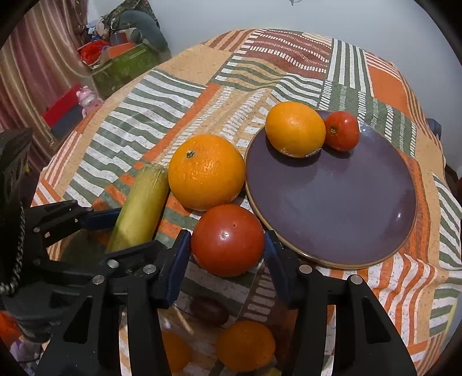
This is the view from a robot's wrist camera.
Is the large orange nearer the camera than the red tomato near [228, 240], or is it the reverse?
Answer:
the red tomato
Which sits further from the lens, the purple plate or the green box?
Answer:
the green box
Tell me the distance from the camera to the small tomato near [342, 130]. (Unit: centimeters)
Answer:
14 cm
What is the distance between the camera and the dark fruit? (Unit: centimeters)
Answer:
10 cm
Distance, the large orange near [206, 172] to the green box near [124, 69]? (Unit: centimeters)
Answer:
137 cm
